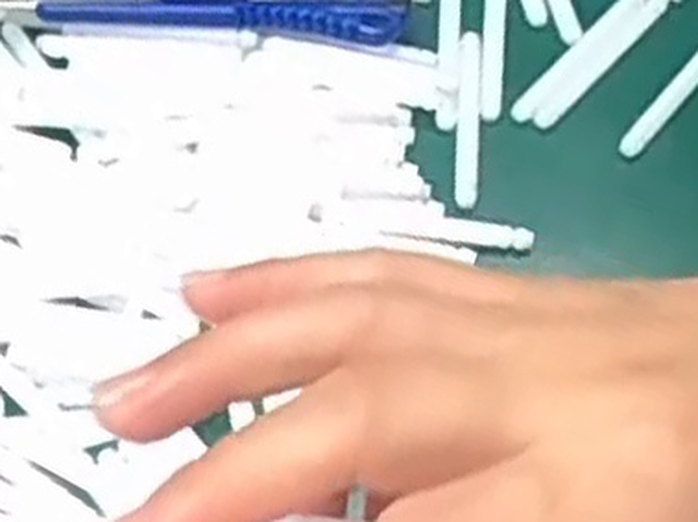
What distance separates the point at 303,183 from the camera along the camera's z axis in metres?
0.383

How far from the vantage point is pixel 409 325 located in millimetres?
233

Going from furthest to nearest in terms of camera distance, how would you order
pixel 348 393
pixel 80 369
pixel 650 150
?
pixel 650 150
pixel 80 369
pixel 348 393

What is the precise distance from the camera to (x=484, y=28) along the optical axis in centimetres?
41.1

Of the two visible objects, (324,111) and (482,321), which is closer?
(482,321)

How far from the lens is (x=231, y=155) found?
385mm

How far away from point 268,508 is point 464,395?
0.126 ft

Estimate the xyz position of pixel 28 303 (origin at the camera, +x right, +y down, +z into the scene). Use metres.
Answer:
(-0.089, 0.012, 0.367)

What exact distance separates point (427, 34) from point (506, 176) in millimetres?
55

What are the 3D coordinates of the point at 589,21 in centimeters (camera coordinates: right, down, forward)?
(7.3, -7.2, 41.2)

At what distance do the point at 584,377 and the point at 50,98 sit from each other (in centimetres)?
22.0

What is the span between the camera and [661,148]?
0.393 meters

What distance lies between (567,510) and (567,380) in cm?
2.7

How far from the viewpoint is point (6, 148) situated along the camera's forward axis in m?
0.390

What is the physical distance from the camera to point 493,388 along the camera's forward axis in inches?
8.96

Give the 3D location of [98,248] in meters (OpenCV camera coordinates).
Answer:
(-0.071, -0.004, 0.374)

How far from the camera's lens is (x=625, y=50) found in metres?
0.405

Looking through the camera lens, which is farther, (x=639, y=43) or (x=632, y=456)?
(x=639, y=43)

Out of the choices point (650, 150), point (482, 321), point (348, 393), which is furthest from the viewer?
point (650, 150)

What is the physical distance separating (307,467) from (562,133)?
0.685 feet

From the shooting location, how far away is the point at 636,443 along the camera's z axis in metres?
0.220

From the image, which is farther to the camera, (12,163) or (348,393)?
(12,163)

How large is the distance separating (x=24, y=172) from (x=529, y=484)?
0.732 ft
